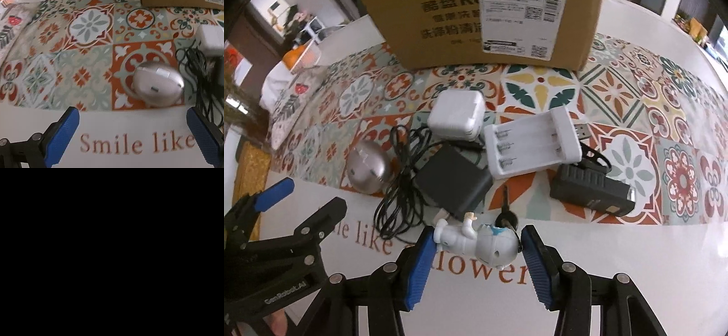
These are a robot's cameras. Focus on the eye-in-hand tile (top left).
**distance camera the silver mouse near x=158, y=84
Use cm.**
15.0 cm

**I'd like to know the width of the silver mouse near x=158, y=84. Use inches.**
2.3 in

